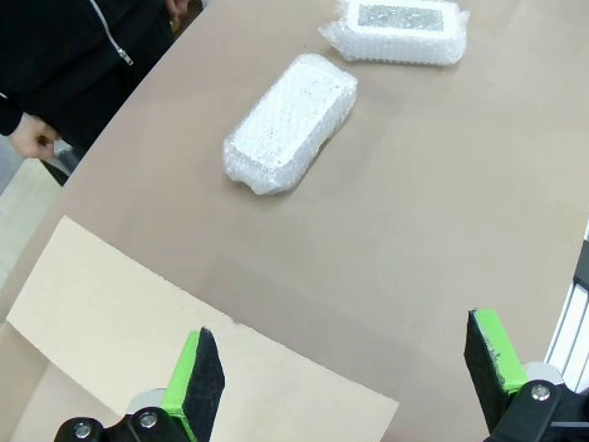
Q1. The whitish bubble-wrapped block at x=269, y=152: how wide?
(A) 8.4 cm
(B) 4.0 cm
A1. (A) 8.4 cm

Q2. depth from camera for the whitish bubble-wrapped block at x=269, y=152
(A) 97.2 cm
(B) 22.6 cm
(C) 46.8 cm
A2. (C) 46.8 cm

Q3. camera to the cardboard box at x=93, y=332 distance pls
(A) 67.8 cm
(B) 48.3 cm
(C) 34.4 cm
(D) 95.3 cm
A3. (C) 34.4 cm

